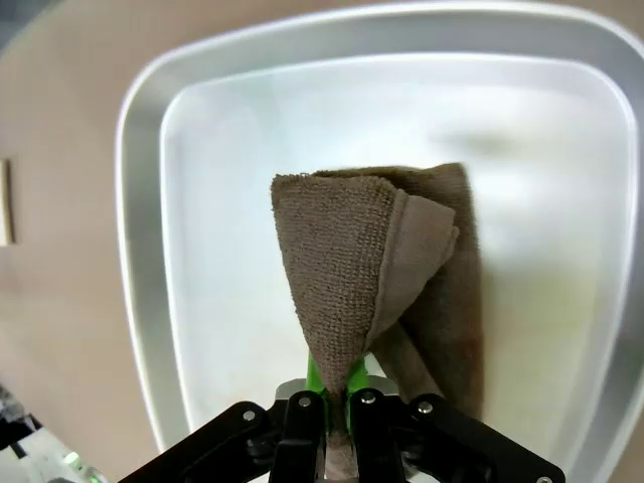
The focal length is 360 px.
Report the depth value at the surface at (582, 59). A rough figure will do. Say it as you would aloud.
twelve centimetres
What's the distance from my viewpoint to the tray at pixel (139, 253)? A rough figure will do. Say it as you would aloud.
twenty-one centimetres
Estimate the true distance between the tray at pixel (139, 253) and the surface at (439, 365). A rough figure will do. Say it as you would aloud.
eighteen centimetres
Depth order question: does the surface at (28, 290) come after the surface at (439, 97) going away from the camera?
yes
